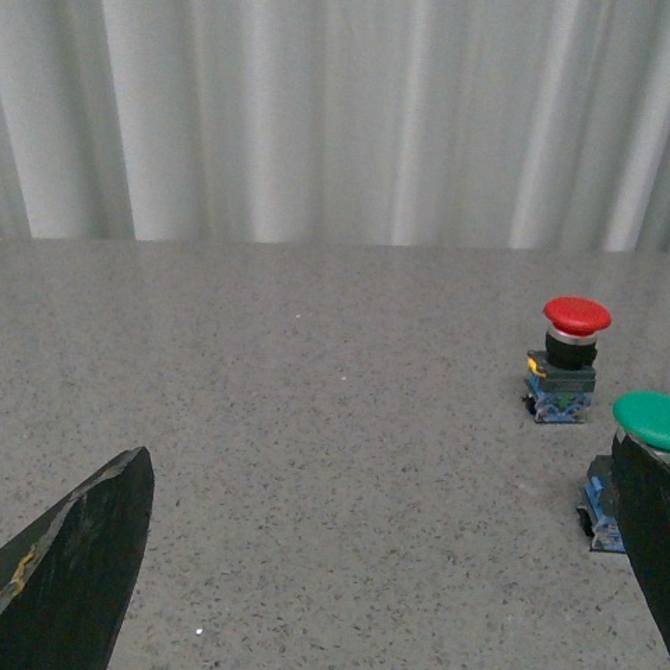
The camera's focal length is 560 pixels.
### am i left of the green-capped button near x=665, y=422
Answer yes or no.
yes

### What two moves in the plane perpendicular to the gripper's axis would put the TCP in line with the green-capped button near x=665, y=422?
right: 14.0 centimetres and down: 8.4 centimetres

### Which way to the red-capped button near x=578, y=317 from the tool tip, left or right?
right

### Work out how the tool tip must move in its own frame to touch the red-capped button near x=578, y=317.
right: 14.2 centimetres, down: 8.5 centimetres and forward: 21.4 centimetres

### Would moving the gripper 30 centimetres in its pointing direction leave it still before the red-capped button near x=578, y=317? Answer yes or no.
no

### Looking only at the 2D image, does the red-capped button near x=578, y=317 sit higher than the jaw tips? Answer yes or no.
yes

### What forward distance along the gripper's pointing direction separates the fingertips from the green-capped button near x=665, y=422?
11.3 centimetres

